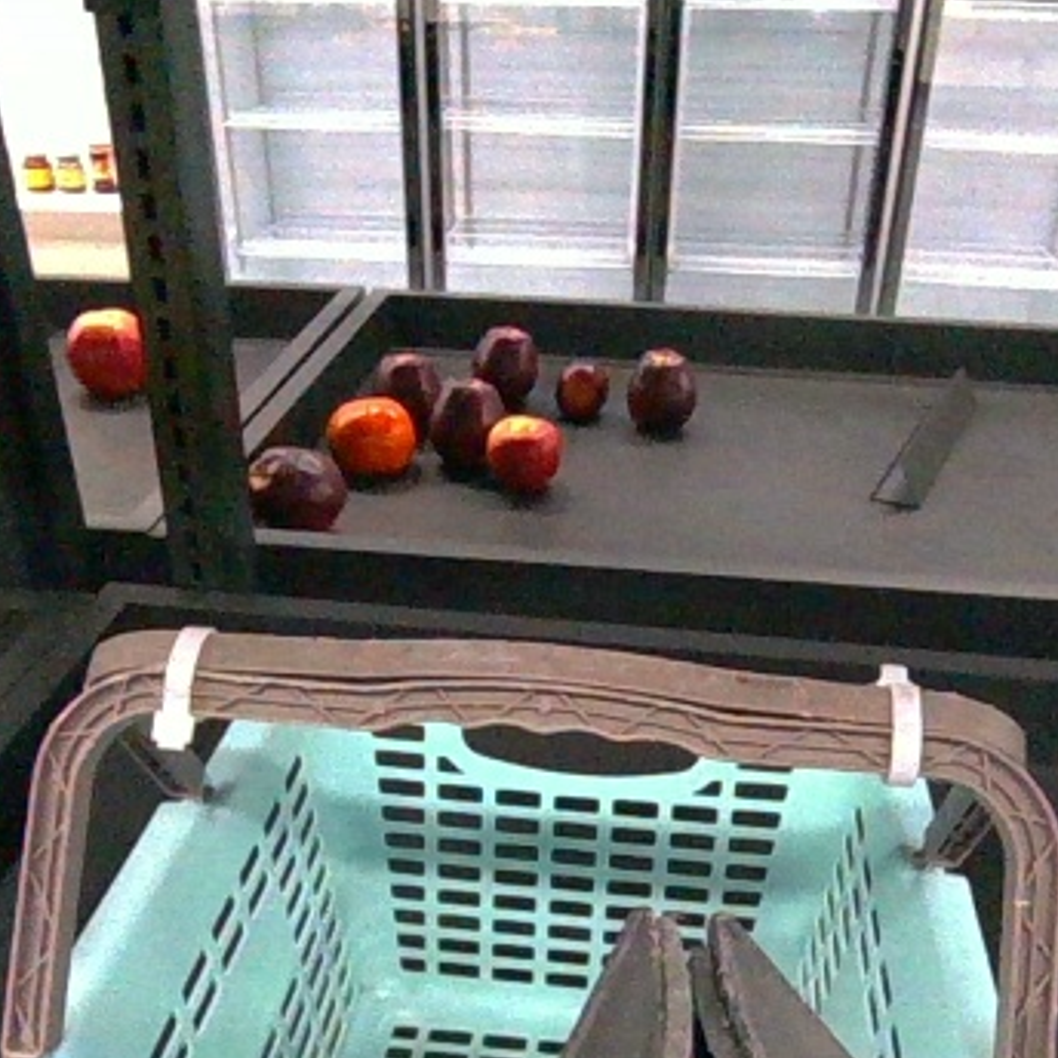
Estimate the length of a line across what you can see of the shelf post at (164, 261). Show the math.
Physical size: about 6.0 cm
Endpoints: (129, 267), (224, 253)
Size in pixels = sqrt((224 - 129)^2 + (267 - 253)^2) = 96 px
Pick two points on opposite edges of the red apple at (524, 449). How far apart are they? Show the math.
Physical size: about 7.4 cm
Endpoints: (524, 416), (524, 493)
Size in pixels = 493 - 416 = 77 px
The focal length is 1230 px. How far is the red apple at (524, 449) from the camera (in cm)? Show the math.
Distance = focal length * physical size / size in pixels = 1230 * 7.4 / 77 = 118.2 cm
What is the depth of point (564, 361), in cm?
155.9
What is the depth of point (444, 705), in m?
0.34
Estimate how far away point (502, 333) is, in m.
1.40
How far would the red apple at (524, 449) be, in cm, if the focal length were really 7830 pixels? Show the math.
Distance = focal length * physical size / size in pixels = 7830 * 7.4 / 77 = 752.5 cm
